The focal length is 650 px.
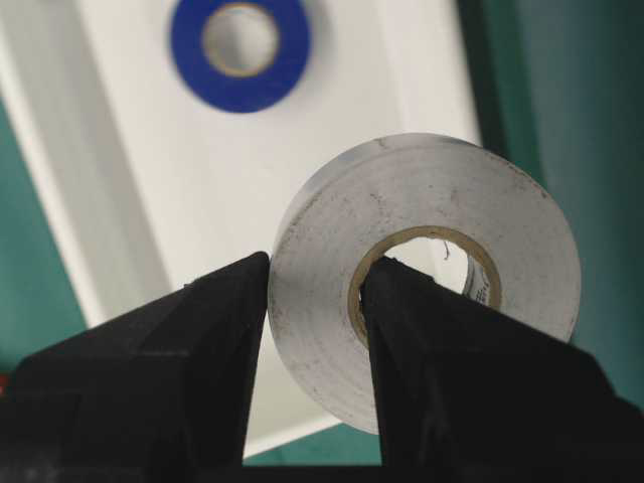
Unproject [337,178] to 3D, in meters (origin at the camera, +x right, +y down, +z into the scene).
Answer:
(0.004, -0.015, 0.134)

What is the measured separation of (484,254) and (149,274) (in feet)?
0.880

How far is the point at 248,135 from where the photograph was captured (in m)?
0.370

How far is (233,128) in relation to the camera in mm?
368

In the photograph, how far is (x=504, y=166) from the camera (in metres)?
0.136

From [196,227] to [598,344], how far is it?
0.276 m

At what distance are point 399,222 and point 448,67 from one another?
0.778ft

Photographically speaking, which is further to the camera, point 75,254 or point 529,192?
point 75,254

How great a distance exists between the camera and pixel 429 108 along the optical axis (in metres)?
0.373

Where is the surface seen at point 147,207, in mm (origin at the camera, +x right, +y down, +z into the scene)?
(-96, -25, 368)

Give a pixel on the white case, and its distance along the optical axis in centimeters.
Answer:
(130, 181), 36.3 centimeters

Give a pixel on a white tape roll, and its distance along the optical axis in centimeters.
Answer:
(432, 196), 13.7 centimeters

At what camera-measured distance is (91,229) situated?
1.109 ft

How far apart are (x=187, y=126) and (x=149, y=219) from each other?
5.7cm

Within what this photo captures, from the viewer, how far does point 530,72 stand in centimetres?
39.0

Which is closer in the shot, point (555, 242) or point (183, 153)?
point (555, 242)

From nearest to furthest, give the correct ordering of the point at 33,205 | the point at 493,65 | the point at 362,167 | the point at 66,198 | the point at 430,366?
the point at 430,366, the point at 362,167, the point at 66,198, the point at 33,205, the point at 493,65

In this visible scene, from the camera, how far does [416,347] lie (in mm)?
96

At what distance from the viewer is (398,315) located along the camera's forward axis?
0.354 feet
